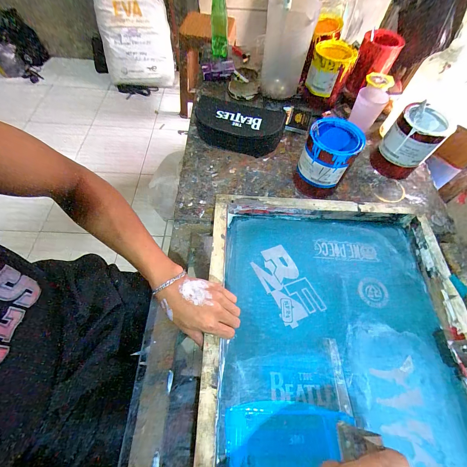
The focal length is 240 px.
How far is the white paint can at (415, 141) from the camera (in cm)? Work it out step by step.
Endpoints: (436, 108), (381, 175)
True size ~ 20.8 cm
Size in the image = sqrt((436 - 381)**2 + (175 - 108)**2) = 87 px
Distance from the camera = focal length * true size / size in the image = 240 * 20.8 / 87 = 57.4 cm
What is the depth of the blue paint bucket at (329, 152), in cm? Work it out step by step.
Endpoints: (348, 121), (300, 191)
True size ~ 19.0 cm
Size in the image = sqrt((348 - 300)**2 + (191 - 121)**2) = 85 px
Distance from the camera = focal length * true size / size in the image = 240 * 19.0 / 85 = 53.6 cm
